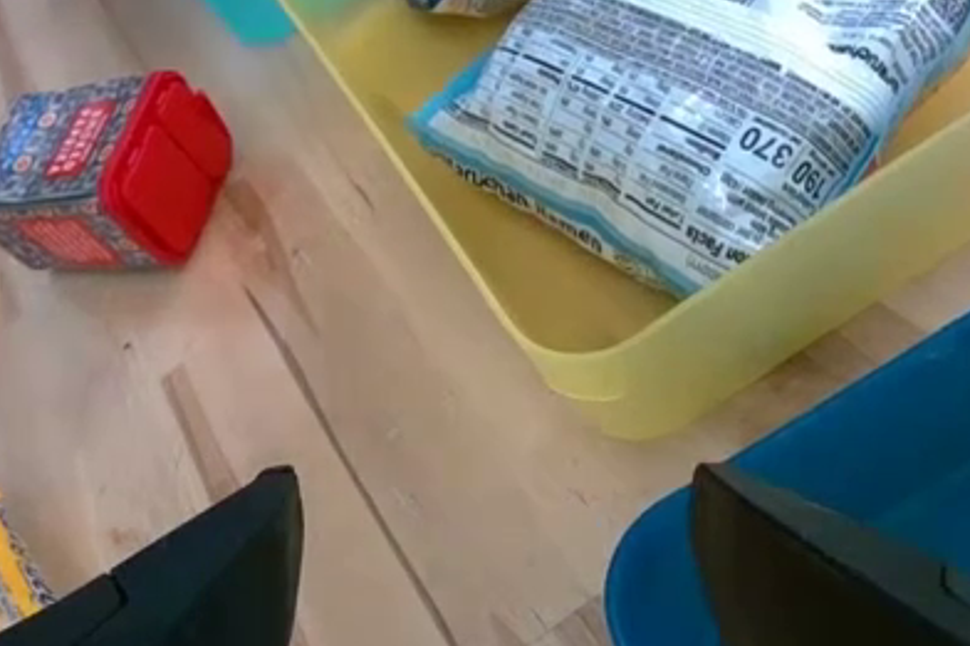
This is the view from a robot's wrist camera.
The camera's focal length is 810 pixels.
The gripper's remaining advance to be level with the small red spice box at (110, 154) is 0.199 meters.
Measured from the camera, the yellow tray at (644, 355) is 0.162 meters away.
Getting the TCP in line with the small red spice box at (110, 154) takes 0.127 meters left and 0.028 meters up.
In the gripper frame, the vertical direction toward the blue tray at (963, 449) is down.
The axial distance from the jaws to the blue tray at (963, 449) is 0.064 meters.
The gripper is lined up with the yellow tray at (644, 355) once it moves 0.031 meters right and 0.002 meters up.
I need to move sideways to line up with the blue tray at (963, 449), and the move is 0.106 meters right.
